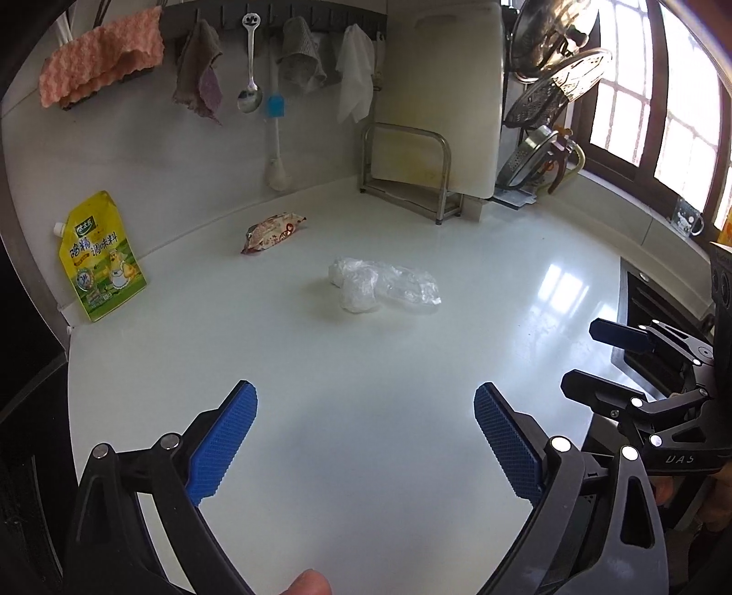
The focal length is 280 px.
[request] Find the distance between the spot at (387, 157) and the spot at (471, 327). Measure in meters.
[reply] 0.39
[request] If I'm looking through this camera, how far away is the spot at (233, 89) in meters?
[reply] 0.31
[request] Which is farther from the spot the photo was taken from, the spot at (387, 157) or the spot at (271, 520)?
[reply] spot at (387, 157)
